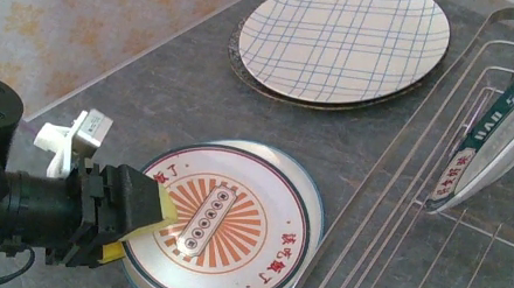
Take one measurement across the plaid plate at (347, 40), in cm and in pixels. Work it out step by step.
Real size ≈ 26.2 cm
Edges: (230, 55), (449, 30)
Size in pixels = √((449 - 230)² + (55 - 30)²) = 220 px
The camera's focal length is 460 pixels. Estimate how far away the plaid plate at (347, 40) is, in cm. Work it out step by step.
Distance from the camera = focal length · real size / size in pixels = 460 · 26.2 / 220 = 54.8 cm
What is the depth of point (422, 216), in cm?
42.9
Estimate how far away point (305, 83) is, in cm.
53.7
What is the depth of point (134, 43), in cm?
75.2
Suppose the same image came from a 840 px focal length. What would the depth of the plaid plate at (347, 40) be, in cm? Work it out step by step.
Distance from the camera = focal length · real size / size in pixels = 840 · 26.2 / 220 = 100.0 cm
